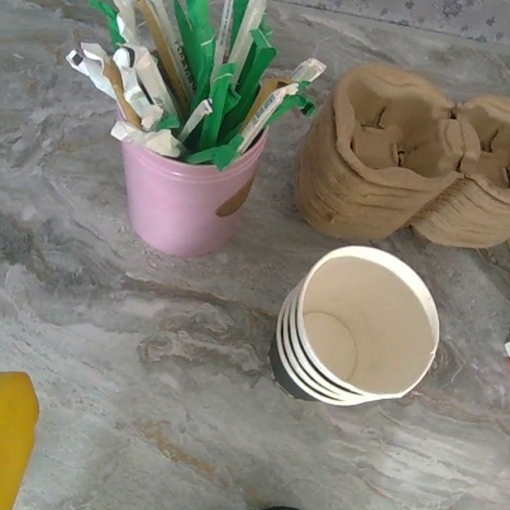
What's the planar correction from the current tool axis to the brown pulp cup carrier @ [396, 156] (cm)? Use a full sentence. To center the brown pulp cup carrier @ [396, 156] on the tool axis, the gripper moves 10cm right and 7cm down.
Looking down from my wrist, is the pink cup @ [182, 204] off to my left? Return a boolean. true
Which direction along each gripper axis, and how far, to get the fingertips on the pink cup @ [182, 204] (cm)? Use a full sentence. Using the gripper's own axes, the move from the fingertips to the pink cup @ [182, 204] is 7cm left, 8cm down and 26cm forward.
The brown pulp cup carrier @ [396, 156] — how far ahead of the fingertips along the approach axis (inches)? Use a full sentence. The forward distance from the fingertips along the tool axis to the brown pulp cup carrier @ [396, 156] is 13in.
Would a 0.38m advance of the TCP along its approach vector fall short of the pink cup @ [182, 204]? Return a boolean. false
